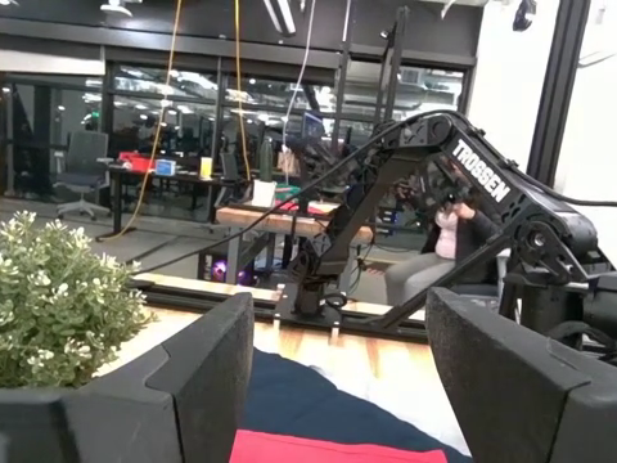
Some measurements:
Pixel column 67, row 142 appears at a camera distance of 4.47 m.
Compared with pixel column 501, row 189, pixel column 13, row 27 is farther from the lens by 3.86 m.
Pixel column 491, row 243 sits 0.73 m from the camera.
The distance between the lens and pixel column 283, row 84 is 4.42 m.
Of pixel column 359, row 107 and pixel column 180, row 138, the more remote from the camera is pixel column 180, row 138.
The 3D distance between pixel column 180, row 138 and pixel column 501, row 189 comes to 4.46 m.
The actual distance between pixel column 491, row 243 and pixel column 13, row 27 is close to 5.46 m.
